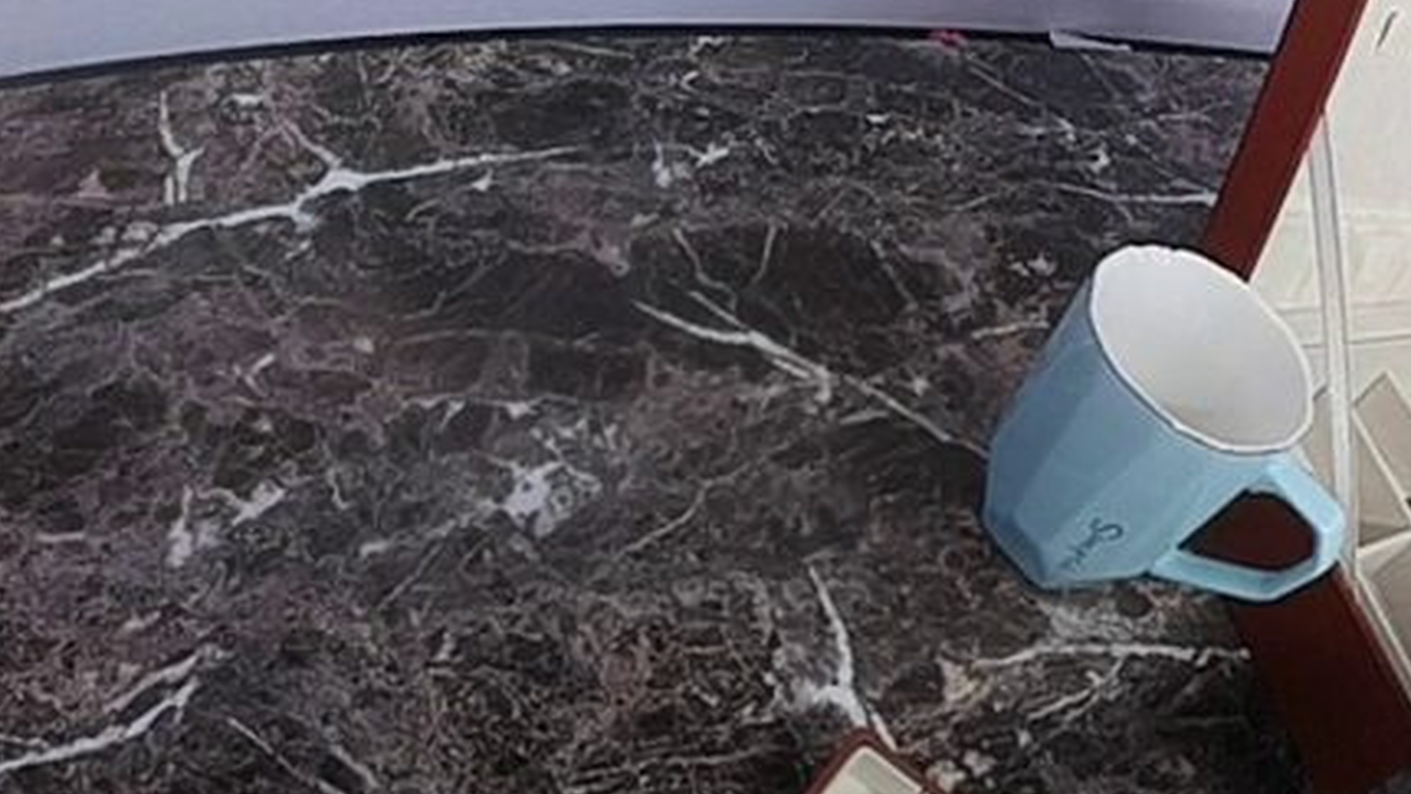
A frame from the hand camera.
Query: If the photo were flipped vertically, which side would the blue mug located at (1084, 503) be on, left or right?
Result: Right.
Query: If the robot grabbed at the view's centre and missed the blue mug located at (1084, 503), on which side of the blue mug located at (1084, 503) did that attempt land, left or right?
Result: Left.
